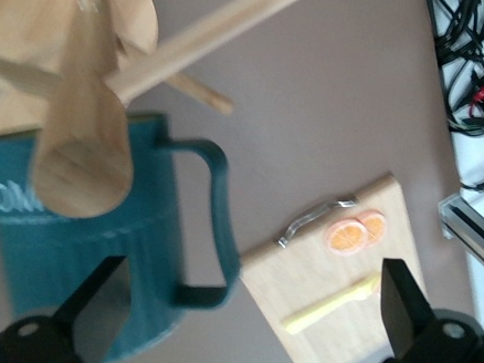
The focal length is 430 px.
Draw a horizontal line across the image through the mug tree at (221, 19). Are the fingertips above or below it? below
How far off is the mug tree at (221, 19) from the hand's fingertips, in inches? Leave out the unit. 3.9
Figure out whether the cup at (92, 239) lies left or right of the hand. left
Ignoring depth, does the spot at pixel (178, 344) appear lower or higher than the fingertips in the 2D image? lower
